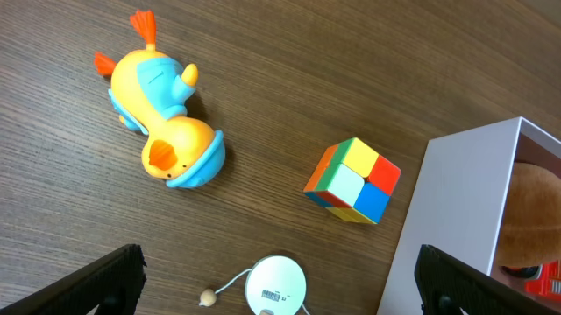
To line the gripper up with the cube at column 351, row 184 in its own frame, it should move 54 mm to the right and 40 mm down.
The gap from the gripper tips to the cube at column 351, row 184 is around 132 mm.
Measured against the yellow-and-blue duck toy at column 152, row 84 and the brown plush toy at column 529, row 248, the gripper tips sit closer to the yellow-and-blue duck toy.
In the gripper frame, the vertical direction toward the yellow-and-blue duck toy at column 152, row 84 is up.
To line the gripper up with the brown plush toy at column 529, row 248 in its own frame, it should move 198 mm to the right and 91 mm down.
